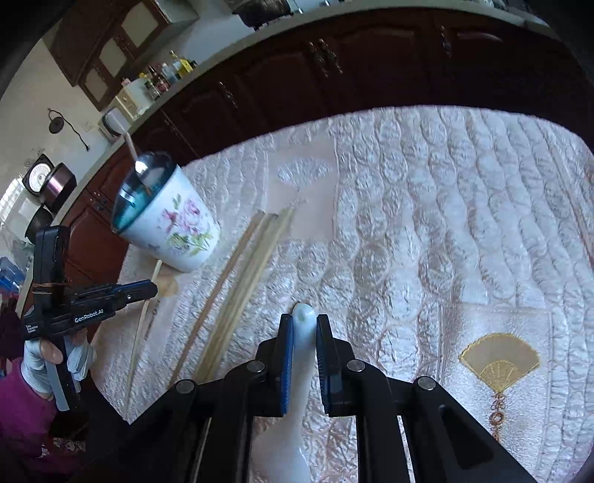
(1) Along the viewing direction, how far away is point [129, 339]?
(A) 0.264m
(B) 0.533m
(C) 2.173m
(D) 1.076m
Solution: A
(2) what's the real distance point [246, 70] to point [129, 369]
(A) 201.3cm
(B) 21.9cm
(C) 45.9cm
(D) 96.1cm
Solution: D
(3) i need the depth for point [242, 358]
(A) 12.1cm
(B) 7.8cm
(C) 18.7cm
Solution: C
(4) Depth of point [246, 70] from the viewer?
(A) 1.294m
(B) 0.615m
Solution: B
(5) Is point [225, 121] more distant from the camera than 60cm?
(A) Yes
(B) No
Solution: A
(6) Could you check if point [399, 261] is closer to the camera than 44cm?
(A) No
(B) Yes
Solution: B
